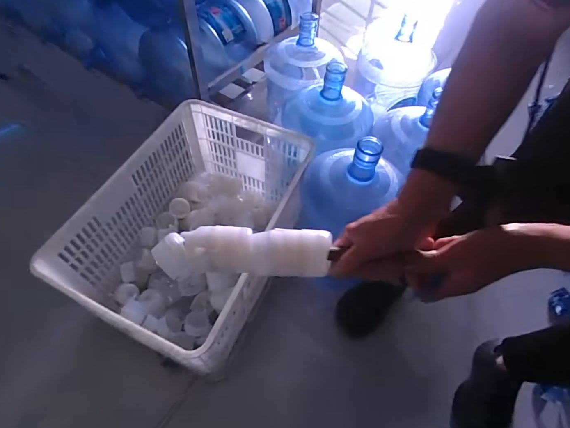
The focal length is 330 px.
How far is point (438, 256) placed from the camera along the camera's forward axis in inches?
14.45

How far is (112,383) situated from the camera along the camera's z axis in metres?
0.851

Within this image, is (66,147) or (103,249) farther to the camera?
(66,147)

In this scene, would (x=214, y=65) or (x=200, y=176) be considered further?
(x=214, y=65)

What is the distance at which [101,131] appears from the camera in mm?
1294

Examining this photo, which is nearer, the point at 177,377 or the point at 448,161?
the point at 448,161

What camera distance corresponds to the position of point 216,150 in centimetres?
105.4

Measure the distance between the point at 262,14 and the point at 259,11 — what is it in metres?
0.014

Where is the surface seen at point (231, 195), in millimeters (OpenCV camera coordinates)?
(-183, -62, 1101)

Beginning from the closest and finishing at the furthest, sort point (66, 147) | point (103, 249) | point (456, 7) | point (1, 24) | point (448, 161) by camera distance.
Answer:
point (448, 161) → point (103, 249) → point (66, 147) → point (1, 24) → point (456, 7)

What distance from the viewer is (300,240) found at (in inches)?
16.04

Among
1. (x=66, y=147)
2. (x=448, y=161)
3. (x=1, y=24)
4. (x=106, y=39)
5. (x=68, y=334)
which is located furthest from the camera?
(x=1, y=24)

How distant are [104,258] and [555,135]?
982mm

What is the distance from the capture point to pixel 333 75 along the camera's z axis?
83.8cm

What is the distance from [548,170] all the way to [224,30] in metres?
0.992

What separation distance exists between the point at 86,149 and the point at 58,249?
80.5 cm

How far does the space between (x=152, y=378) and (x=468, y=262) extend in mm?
831

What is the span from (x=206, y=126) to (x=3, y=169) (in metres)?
0.944

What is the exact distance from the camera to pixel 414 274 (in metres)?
0.378

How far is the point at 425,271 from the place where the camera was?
0.373 meters

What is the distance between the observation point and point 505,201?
2.001 ft

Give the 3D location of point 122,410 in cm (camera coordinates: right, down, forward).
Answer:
(-40.3, 48.8, 80.0)

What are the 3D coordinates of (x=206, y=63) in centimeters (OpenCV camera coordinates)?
(-31.5, -59.9, 129.5)
